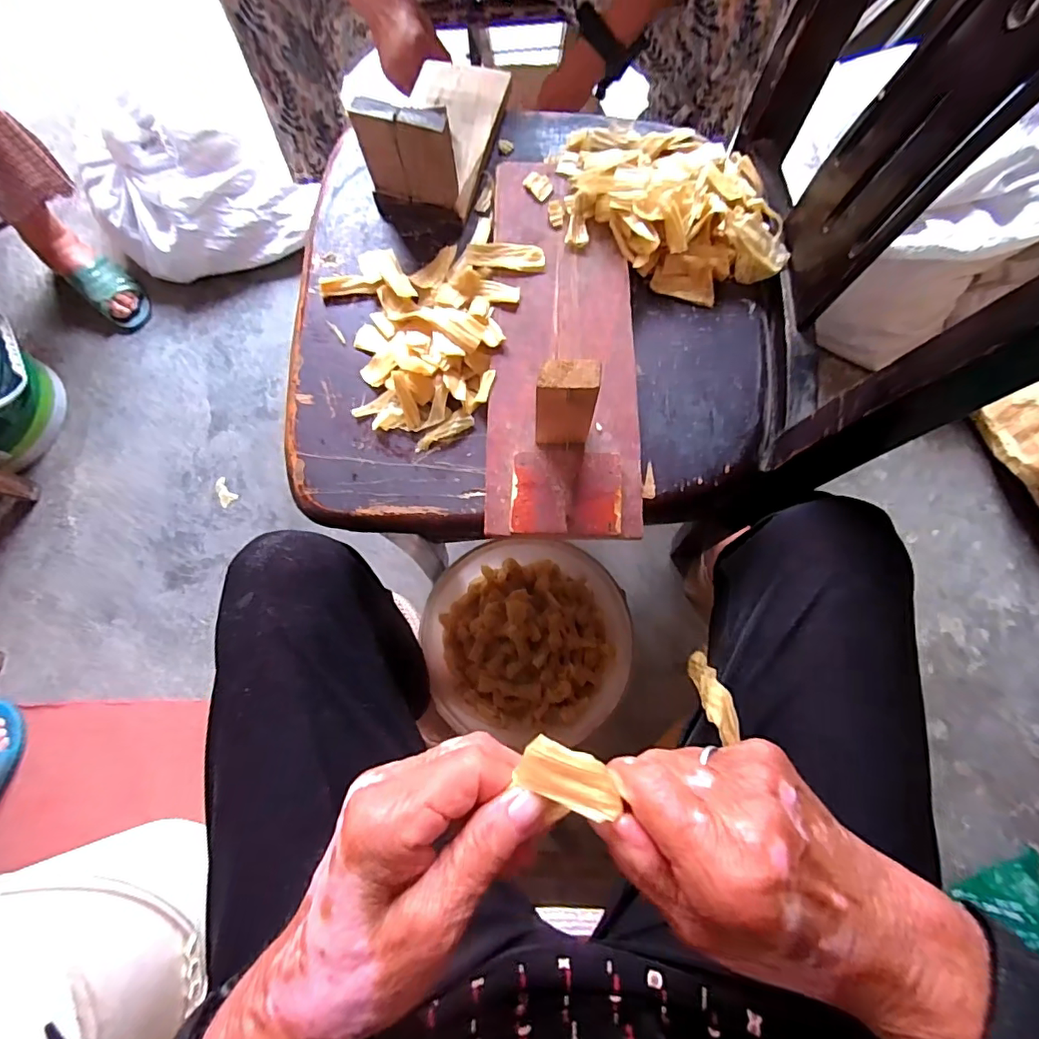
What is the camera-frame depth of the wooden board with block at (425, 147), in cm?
46.6
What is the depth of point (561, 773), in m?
0.21
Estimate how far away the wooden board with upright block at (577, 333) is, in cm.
40.1
